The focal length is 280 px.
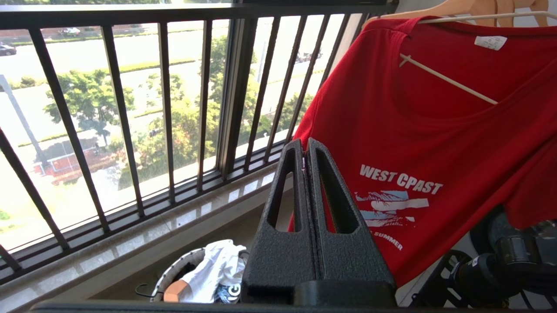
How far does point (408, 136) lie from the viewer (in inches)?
19.39

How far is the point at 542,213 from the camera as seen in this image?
1.588 feet

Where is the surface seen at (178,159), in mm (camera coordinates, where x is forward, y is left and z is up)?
(1250, 433, 7)

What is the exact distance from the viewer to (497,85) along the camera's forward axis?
419mm

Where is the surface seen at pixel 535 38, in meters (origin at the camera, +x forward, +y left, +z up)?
(0.380, -0.348, 0.165)

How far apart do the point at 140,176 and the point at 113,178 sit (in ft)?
0.33

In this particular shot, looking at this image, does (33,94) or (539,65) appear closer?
(539,65)

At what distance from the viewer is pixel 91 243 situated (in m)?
1.15

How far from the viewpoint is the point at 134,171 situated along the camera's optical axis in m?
1.10

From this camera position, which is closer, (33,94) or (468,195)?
(468,195)

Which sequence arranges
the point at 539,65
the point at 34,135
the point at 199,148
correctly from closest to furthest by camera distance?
the point at 539,65 → the point at 34,135 → the point at 199,148

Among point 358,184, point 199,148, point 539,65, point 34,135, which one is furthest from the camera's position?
point 199,148

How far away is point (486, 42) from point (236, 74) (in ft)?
3.00

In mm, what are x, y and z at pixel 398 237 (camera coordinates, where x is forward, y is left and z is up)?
(629, -269, -169)

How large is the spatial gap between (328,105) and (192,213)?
3.563 ft

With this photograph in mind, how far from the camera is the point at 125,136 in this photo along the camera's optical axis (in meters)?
0.98

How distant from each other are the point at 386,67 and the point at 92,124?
900mm

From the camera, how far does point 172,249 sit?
1.38 m

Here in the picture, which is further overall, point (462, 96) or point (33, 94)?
point (33, 94)

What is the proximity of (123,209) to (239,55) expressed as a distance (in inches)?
32.24

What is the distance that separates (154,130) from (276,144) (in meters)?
0.77

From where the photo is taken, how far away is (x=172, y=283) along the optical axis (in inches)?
42.02

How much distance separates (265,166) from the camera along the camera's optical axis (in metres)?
1.67
